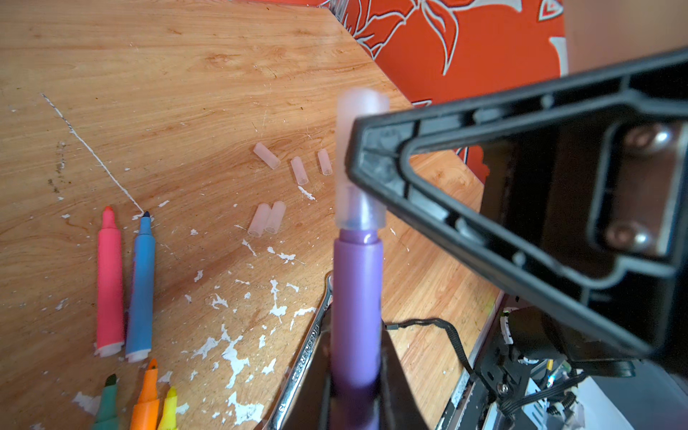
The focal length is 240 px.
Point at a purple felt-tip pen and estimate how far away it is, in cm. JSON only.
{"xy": [359, 211], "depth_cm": 6.8}
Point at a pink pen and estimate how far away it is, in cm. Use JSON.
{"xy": [111, 306], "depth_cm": 19.5}
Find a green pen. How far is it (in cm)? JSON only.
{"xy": [106, 417], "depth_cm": 16.8}
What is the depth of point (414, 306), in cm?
32.0
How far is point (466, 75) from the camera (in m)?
0.552
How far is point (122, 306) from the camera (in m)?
0.202
